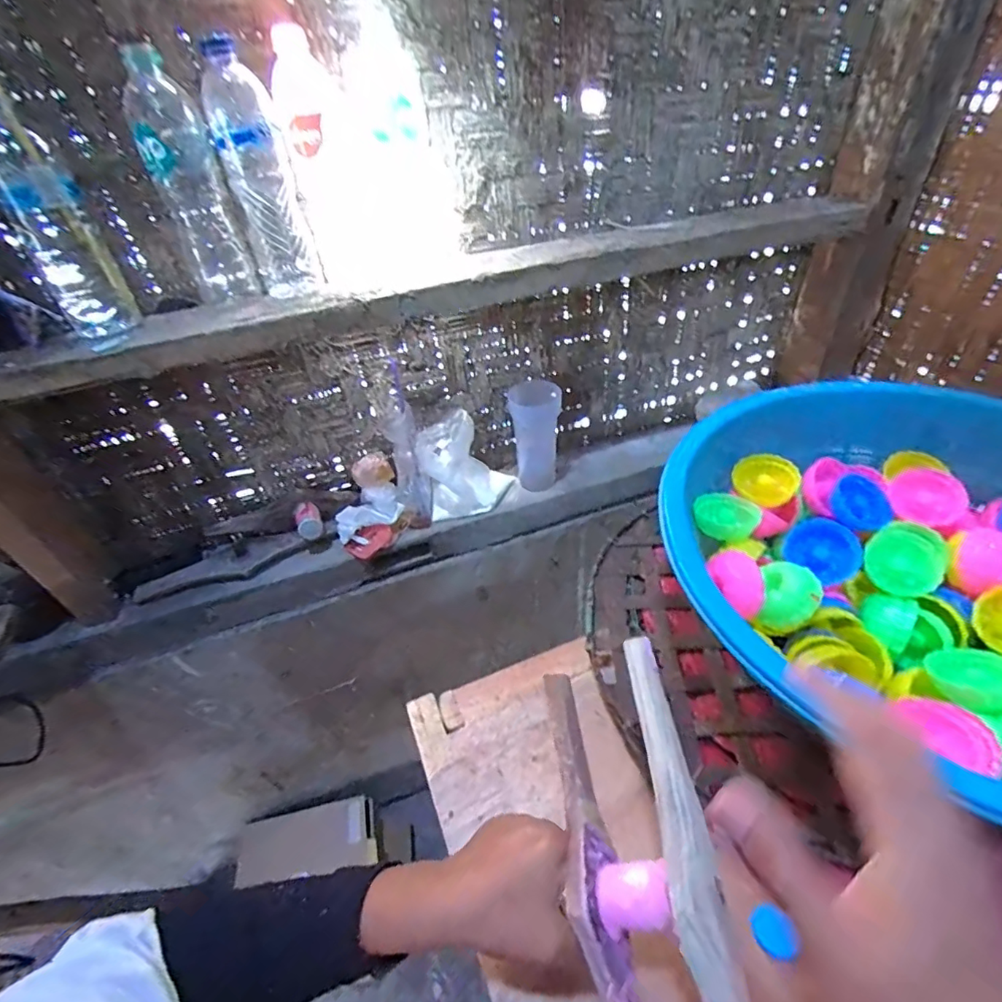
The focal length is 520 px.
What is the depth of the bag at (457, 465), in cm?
82.1
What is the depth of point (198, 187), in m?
0.507
